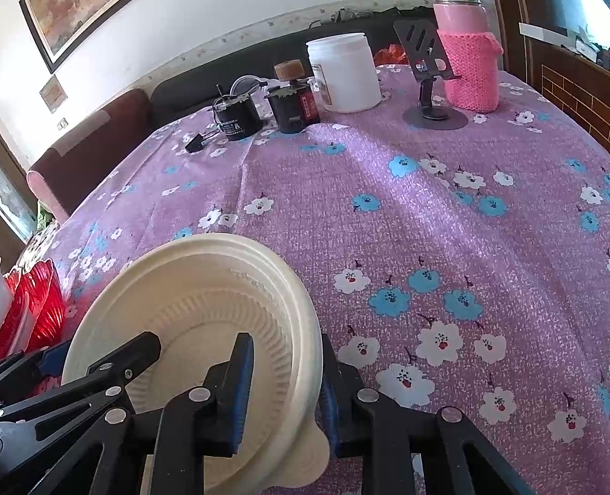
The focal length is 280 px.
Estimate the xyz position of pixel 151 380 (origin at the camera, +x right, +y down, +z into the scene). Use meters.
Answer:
(-0.096, 0.083, 0.142)

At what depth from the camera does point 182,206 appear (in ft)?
0.93

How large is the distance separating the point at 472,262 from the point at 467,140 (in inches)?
6.65

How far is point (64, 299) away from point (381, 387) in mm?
335

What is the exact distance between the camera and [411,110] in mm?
313

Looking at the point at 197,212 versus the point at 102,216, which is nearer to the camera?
the point at 197,212

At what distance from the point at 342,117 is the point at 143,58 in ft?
6.12

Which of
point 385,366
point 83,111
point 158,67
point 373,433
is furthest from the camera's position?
point 83,111

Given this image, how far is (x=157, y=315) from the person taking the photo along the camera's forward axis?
0.514 feet

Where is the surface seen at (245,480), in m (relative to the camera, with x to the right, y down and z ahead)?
(-0.016, 0.069, 0.060)

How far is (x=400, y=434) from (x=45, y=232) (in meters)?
2.84

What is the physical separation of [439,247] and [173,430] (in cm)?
16.7

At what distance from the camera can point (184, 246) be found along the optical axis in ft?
0.50

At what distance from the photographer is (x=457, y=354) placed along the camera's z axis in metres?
0.12

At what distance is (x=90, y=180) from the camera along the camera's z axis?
1139mm

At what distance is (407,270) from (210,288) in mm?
118

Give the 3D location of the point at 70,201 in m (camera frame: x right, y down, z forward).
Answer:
(-1.161, -0.264, 1.029)

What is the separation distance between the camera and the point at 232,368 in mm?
89

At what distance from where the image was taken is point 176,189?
31.7cm

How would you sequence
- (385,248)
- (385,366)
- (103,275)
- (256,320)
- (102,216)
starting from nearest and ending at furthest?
(385,366)
(256,320)
(385,248)
(103,275)
(102,216)

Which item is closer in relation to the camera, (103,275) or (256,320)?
(256,320)

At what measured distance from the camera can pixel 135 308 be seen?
0.15 meters
